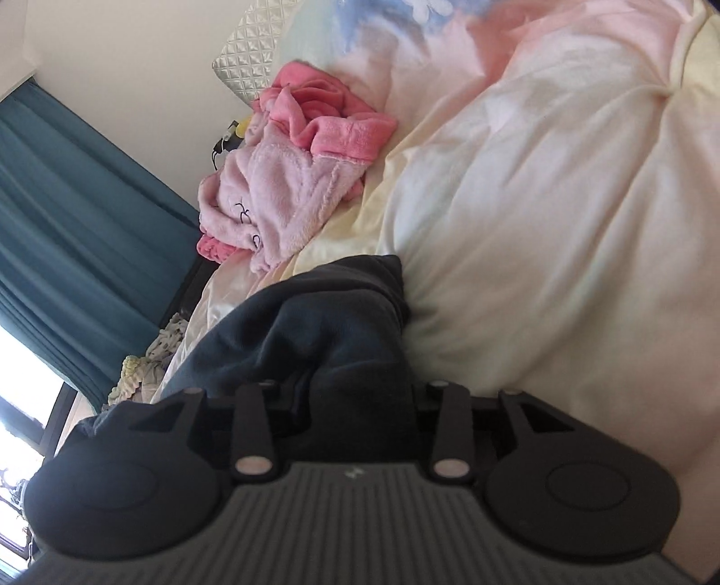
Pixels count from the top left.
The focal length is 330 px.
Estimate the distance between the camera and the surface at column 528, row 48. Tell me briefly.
Close to 211 mm.

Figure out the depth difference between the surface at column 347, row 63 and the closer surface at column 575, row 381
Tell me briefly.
Approximately 280 mm.

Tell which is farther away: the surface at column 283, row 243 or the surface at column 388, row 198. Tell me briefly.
The surface at column 283, row 243 is the farther one.

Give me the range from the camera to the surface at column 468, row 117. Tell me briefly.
That's 234 mm.

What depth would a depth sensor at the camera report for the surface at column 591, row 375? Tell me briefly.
It's about 84 mm away.

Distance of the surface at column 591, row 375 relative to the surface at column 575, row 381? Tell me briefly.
Roughly 6 mm in a straight line.

